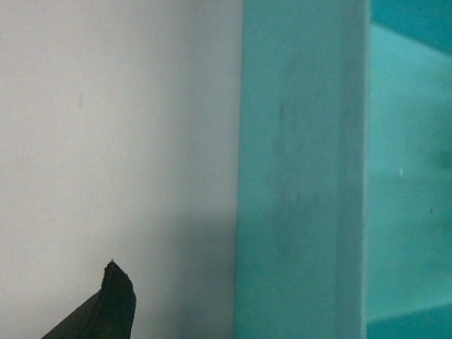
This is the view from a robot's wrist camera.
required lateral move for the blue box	Right.
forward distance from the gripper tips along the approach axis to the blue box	28 centimeters.
